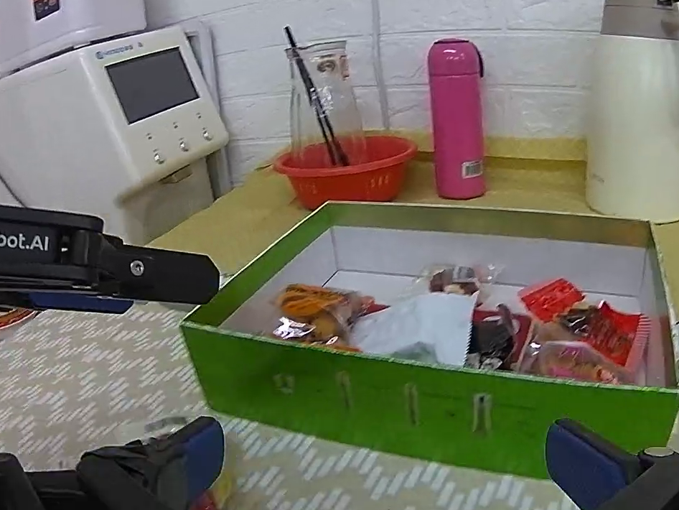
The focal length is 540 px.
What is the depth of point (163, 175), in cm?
71.3
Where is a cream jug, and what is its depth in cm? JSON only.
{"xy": [644, 110], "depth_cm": 50.3}
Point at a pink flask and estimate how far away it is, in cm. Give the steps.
Position in the image: (458, 118)
Opposite edges: (430, 120), (483, 118)
Size in pixels = √((483 − 430)² + (120 − 118)²) = 53 px
True size ≈ 6.4 cm
Depth = focal length × true size / size in pixels = 540 × 6.4 / 53 = 65.2 cm
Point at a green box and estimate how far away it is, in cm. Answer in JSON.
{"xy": [429, 398], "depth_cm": 25.9}
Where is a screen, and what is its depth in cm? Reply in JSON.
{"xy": [128, 110], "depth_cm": 66.0}
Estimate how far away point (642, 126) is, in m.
0.512
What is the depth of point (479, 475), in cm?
27.2
